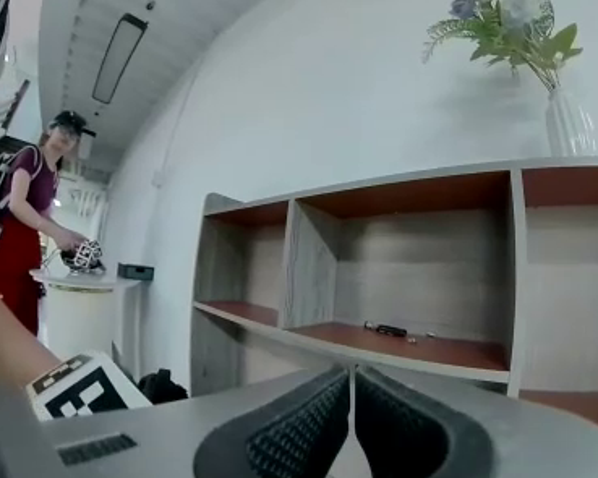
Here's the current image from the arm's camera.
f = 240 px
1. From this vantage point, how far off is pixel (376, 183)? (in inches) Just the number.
12.0
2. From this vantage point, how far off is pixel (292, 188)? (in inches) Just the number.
23.9
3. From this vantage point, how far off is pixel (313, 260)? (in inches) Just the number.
16.7
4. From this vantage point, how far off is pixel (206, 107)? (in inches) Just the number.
46.6
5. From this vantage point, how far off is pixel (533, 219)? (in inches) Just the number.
9.9
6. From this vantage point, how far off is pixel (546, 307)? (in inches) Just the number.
8.8
